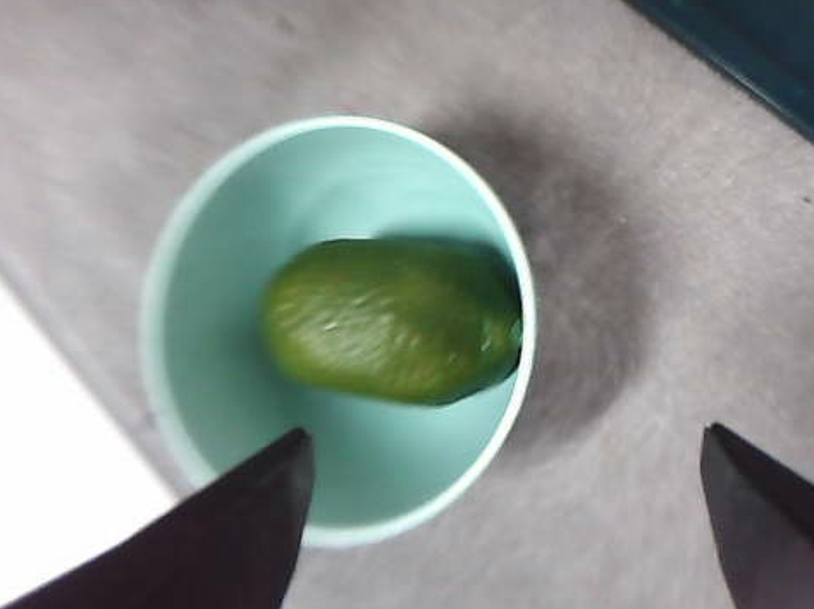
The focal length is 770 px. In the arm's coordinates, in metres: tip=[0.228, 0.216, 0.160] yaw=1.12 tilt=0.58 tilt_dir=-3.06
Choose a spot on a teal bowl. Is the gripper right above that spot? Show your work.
Teal bowl: at (327, 178)
Spot straight below the gripper: (632, 406)
Offset right in the picture ≈ -0.091 m
Offset up in the picture ≈ 0.070 m
Picture right, in the arm's axes = (cos(yaw), sin(yaw)) = (cos(1.12), sin(1.12)) = (0.436, 0.900)
Picture up, in the arm's axes = (-sin(yaw), cos(yaw)) = (-0.900, 0.436)
Move = offset right * picture right + offset up * picture up = -0.091 * (0.436, 0.900) + 0.070 * (-0.900, 0.436) = (-0.103, -0.051) m
Goal = tip + move = (0.228, 0.216) + (-0.103, -0.051) = (0.125, 0.165) m
Length of the move = sqrt((-0.103)^2 + (-0.051)^2) = 0.115 m
Lined up (within 0.02 m)? 0.115 >= 0.02, so no
